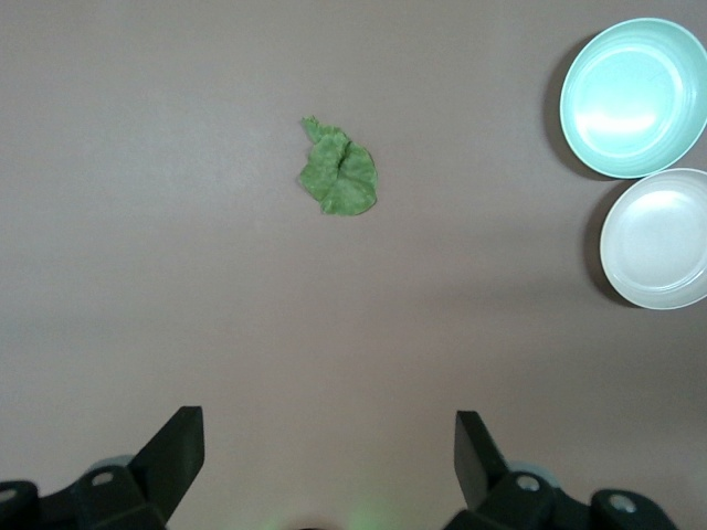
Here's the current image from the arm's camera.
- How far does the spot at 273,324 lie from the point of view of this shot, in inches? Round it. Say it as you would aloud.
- Twenty-five inches
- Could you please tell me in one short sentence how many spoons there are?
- There are no spoons in view.
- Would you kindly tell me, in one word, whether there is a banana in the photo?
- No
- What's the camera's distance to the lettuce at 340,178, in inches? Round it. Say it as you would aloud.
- Twenty-three inches
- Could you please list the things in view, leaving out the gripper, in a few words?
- Green leaf, mint-green dish, white dish
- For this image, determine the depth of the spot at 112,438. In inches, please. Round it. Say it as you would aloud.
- Twenty-seven inches
